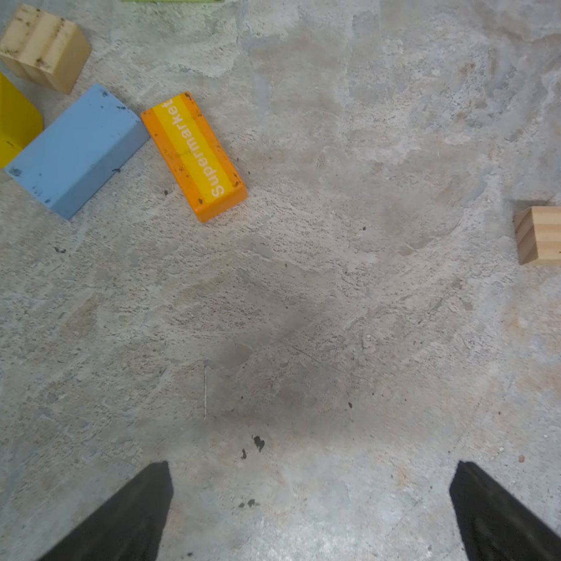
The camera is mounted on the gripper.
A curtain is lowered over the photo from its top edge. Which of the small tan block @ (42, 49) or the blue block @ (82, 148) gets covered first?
The small tan block.
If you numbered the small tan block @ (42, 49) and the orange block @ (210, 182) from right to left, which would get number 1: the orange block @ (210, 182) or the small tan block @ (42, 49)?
The orange block.
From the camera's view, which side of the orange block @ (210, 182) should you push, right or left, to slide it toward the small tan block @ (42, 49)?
Right.
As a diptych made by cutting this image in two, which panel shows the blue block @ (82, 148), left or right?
Left.
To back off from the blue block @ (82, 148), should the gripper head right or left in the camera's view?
Right.
